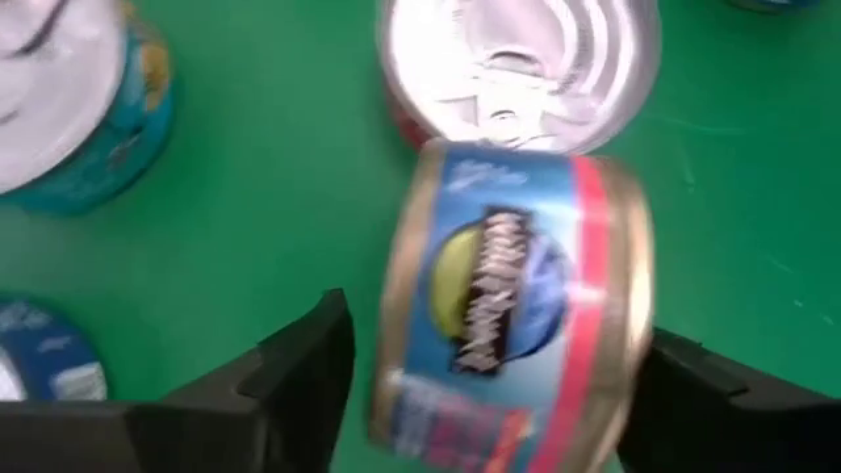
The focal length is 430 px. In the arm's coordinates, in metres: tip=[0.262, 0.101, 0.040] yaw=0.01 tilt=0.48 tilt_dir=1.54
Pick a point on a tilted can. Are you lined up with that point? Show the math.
Tilted can: at (513, 315)
Where the gripper would land: (467, 311)
Gap right in the picture: about 0.003 m
Gap up in the picture: about 0.001 m
Picture right, in the arm's axes = (cos(yaw), sin(yaw)) = (cos(0.01), sin(0.01)) = (1.000, 0.010)
Picture up, in the arm's axes = (-sin(yaw), cos(yaw)) = (-0.010, 1.000)
Move = gap right * picture right + gap up * picture up = 0.003 * (1.000, 0.010) + 0.001 * (-0.010, 1.000) = (0.003, 0.001) m
Goal = tip + move = (0.262, 0.101) + (0.003, 0.001) = (0.265, 0.102) m
Distance to move = sqrt(0.003^2 + 0.001^2) = 0.003 m
Lined up (within 0.02 m)? 0.003 < 0.02, so yes
